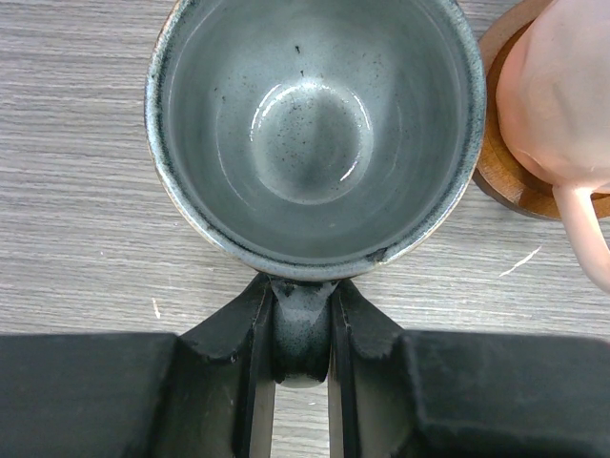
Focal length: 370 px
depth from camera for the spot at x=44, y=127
About 19.2 centimetres from the camera.
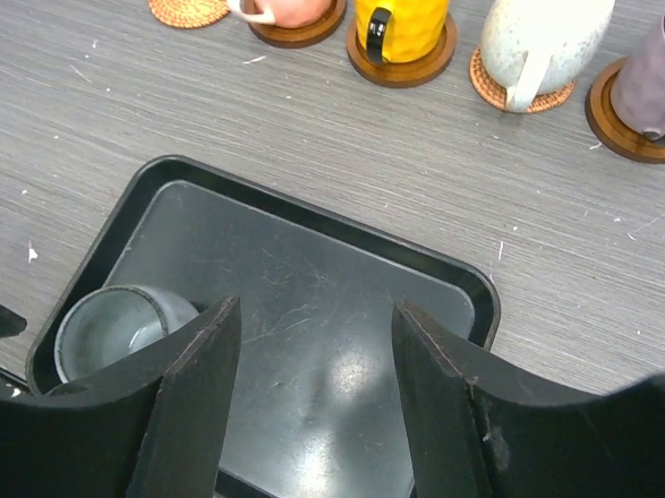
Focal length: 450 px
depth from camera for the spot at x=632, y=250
About 37.6 centimetres from the camera.
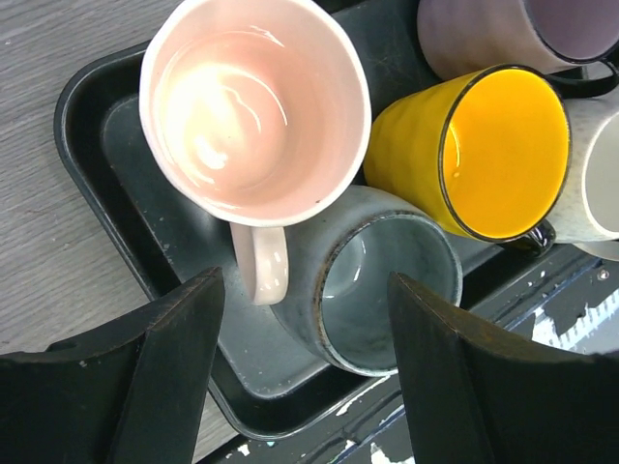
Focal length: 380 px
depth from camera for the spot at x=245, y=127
About 20.5 centimetres from the camera.
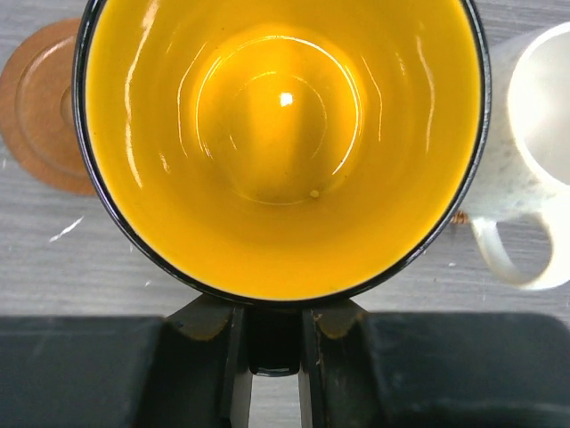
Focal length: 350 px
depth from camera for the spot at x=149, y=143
About 10.0 centimetres from the camera.
